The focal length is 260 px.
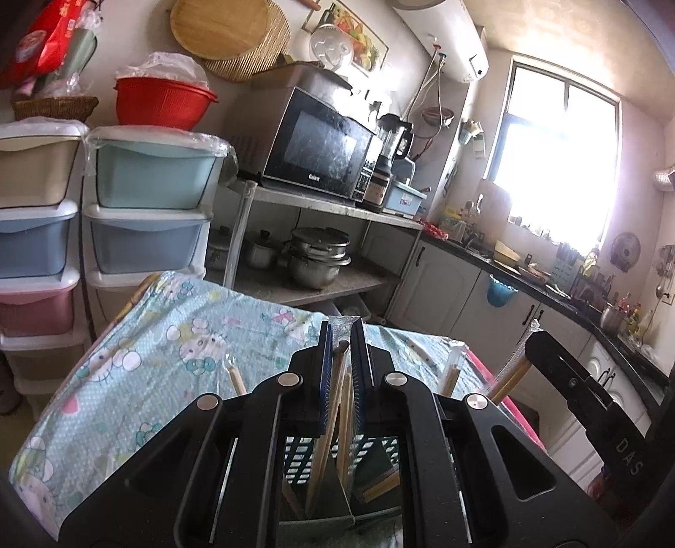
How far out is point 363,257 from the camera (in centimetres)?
171.4

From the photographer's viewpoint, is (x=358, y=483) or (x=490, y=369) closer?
(x=358, y=483)

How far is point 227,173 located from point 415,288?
1290mm

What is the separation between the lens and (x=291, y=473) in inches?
7.22

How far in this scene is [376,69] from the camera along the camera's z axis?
1.13 metres

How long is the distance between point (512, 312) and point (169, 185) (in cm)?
157.8

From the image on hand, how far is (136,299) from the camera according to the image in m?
0.36

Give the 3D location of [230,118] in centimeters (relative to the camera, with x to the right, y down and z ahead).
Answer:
(-35.8, -51.2, 72.3)

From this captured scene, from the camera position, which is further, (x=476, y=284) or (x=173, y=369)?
(x=476, y=284)

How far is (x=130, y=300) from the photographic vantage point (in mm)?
357

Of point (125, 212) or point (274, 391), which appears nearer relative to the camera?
point (274, 391)

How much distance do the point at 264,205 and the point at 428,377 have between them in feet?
2.99

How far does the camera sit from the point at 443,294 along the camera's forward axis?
4.766 ft

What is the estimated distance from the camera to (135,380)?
0.775ft

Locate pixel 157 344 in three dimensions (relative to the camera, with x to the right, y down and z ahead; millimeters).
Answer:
(-268, 113, 311)

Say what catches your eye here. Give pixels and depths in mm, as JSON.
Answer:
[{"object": "pots", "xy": [319, 253], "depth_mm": 932}, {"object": "cluttered counter", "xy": [527, 273], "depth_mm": 1270}, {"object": "table", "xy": [168, 337], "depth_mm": 336}]

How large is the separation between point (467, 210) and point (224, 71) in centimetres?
155.0

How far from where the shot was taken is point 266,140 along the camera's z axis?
590 mm
